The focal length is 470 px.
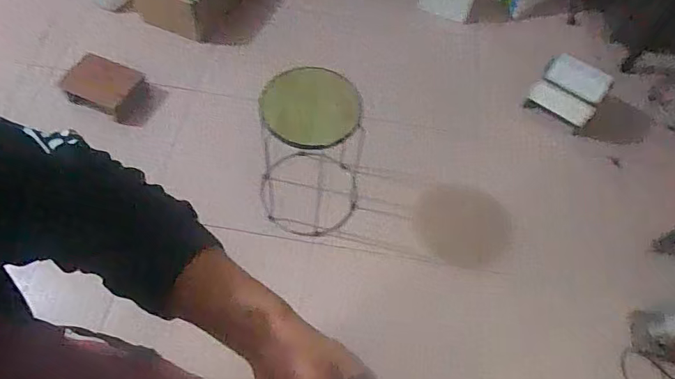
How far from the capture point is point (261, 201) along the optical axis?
1763mm

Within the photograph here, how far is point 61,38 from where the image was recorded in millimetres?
2023

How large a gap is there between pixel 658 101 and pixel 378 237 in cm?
145.8

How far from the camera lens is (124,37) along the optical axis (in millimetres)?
2035

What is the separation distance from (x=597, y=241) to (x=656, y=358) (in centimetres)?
45.8

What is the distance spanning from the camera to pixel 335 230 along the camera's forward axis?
171.4cm

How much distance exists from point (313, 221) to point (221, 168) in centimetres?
42.3

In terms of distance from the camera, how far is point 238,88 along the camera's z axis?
6.360 ft

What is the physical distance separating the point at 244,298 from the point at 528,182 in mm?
1736

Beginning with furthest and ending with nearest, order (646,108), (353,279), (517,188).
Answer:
(646,108) → (517,188) → (353,279)

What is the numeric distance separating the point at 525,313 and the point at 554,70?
98.0 cm

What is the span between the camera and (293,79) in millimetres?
1377

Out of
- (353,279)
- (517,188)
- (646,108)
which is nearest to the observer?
(353,279)

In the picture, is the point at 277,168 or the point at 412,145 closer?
the point at 277,168

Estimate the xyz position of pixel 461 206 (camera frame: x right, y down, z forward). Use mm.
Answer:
(512, 70, 1920)

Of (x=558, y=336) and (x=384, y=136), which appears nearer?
(x=558, y=336)

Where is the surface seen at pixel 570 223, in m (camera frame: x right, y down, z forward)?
(0.929, 0.138, 1.866)

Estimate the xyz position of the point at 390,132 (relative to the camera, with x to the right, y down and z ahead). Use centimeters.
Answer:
(22.7, -24.6, 201.7)

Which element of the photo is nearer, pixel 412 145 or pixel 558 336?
pixel 558 336

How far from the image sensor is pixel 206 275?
15.62 inches

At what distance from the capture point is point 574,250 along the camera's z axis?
1873 mm

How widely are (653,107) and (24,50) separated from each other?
2.779 m

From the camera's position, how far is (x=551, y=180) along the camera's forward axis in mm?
1885
